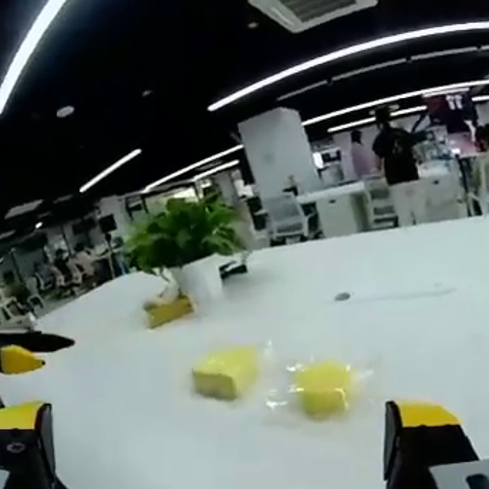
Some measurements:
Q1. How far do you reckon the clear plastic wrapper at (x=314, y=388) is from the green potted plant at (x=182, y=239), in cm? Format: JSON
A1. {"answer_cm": 56.7}

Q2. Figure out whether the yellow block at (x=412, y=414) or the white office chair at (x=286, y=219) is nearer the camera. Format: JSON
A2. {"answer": "yellow block"}

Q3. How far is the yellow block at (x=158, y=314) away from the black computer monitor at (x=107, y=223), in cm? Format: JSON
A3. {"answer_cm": 500.8}

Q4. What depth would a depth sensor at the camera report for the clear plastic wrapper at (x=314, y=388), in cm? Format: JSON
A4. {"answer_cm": 32.5}

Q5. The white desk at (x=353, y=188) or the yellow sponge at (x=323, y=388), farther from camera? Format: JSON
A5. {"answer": "white desk"}

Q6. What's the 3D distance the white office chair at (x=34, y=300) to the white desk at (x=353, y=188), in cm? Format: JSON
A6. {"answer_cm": 560.5}

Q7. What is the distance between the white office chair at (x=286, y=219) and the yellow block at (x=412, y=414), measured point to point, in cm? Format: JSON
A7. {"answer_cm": 368.5}

